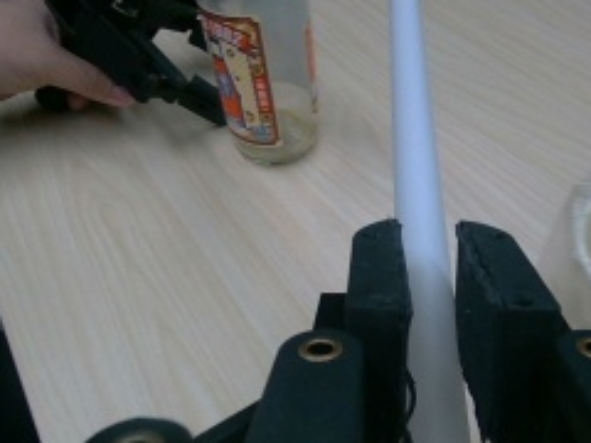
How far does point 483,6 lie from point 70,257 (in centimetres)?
42.2

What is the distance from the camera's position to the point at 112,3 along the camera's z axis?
364 millimetres

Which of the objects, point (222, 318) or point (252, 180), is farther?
point (252, 180)

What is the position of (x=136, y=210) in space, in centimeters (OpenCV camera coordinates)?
(-9.7, -0.7, 35.7)

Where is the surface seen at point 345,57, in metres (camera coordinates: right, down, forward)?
(0.045, -0.140, 0.458)

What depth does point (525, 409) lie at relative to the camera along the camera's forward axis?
0.239 feet

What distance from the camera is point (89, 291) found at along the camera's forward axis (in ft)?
1.038

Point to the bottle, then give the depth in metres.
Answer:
[257, 45], 0.308 metres

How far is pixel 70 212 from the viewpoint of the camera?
0.361 metres

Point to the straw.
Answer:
(417, 166)

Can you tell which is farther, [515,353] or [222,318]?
[222,318]

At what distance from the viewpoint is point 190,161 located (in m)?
0.384

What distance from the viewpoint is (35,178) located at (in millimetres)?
386

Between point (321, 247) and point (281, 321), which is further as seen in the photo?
point (321, 247)

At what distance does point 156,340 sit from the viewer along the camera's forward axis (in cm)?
29.0

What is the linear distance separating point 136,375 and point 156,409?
0.022 metres

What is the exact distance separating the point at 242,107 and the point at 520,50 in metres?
0.264

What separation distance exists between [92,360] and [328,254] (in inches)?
5.28

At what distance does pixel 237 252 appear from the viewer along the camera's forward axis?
1.067 feet
